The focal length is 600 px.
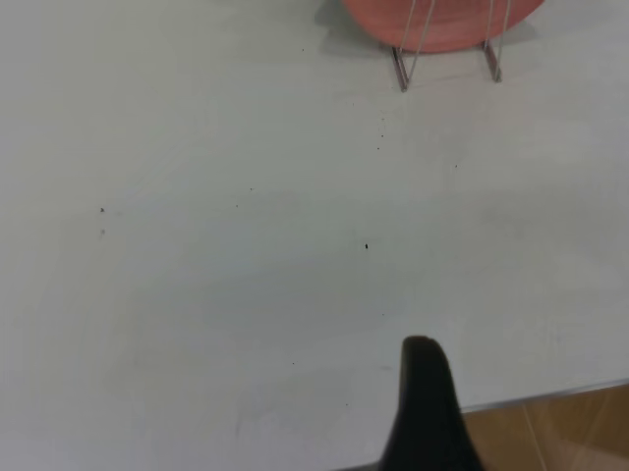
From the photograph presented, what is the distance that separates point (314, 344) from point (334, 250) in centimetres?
7.8

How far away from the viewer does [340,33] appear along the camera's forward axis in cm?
57.7

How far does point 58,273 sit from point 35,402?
99 millimetres

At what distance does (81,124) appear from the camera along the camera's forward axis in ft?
1.755

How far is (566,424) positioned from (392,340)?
5.71 inches

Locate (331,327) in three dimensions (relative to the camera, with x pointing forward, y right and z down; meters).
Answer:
(0.445, 0.008, 0.063)

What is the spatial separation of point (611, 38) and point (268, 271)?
391 mm

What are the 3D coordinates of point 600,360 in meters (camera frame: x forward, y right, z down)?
(0.430, 0.198, 0.084)

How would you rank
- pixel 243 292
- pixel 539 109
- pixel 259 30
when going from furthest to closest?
pixel 259 30
pixel 539 109
pixel 243 292

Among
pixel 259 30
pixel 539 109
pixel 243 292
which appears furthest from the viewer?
pixel 259 30

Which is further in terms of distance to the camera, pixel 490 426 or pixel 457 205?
pixel 457 205

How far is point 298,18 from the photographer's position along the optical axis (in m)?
0.588

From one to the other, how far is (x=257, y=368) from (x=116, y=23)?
0.375m

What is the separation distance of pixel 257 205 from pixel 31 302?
186mm

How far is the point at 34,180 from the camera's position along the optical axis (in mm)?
509

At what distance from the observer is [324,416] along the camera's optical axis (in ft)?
1.369

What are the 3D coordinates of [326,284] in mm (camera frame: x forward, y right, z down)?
(461, 4, 32)

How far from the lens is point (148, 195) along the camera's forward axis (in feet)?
1.640

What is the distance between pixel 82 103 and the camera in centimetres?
54.5

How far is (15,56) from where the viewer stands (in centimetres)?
57.3

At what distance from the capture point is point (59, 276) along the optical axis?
0.469 meters

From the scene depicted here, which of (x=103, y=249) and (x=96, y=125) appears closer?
(x=103, y=249)

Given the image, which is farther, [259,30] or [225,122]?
[259,30]
